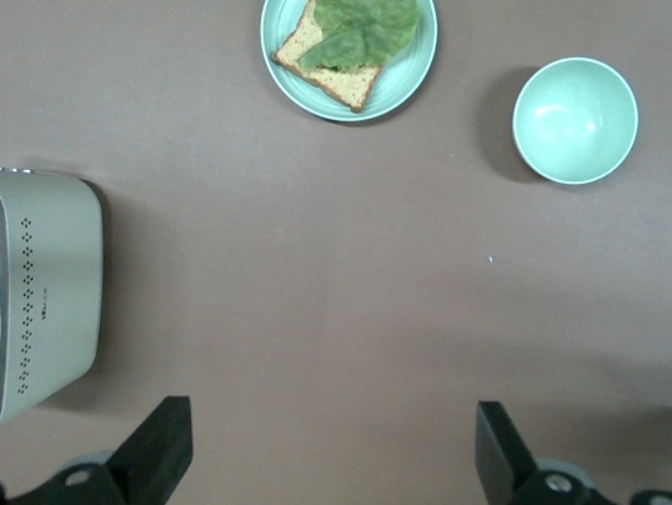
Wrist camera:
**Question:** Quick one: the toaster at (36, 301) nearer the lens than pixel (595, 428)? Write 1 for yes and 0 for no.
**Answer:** 1

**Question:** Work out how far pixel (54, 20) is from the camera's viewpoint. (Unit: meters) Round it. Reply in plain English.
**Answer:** Relative to the camera, pixel (54, 20) sits at a depth of 0.58 m.

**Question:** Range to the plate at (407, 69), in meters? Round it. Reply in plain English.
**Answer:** From the viewpoint of this photo, the plate at (407, 69) is 0.55 m away.

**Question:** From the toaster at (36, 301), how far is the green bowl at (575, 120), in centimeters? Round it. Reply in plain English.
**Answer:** distance from the toaster at (36, 301) to the green bowl at (575, 120) is roughly 60 cm

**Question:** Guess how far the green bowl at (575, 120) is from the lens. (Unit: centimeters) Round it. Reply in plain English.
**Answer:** Relative to the camera, the green bowl at (575, 120) sits at a depth of 54 cm.

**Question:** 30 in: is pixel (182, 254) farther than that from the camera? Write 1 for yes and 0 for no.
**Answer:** 0

